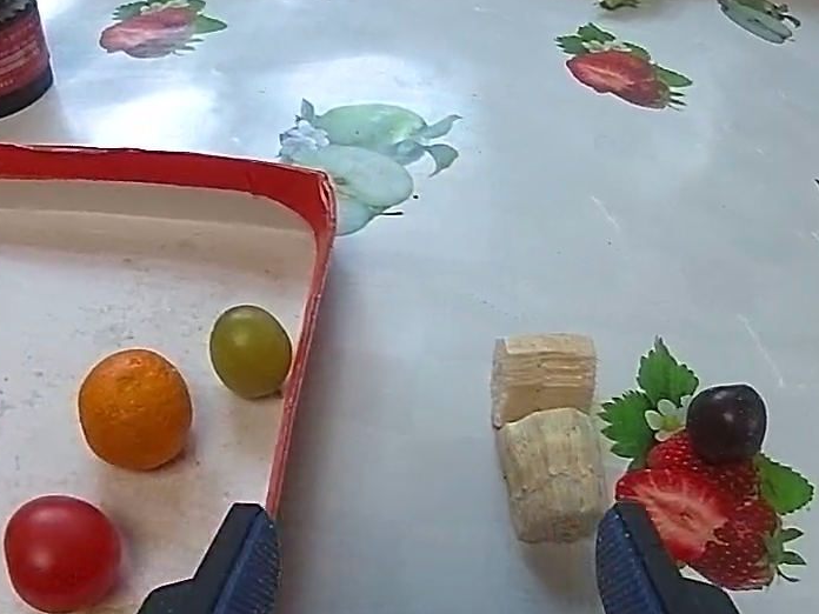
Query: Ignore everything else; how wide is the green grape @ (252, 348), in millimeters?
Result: 25 millimeters
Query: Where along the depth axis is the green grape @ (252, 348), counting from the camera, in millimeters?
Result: 211 millimeters
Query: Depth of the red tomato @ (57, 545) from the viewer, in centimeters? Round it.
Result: 16 centimeters
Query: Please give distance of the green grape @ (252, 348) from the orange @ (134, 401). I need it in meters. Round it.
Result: 0.04 meters
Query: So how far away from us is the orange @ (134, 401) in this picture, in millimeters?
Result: 187 millimeters
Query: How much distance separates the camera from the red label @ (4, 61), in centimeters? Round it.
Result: 29 centimeters
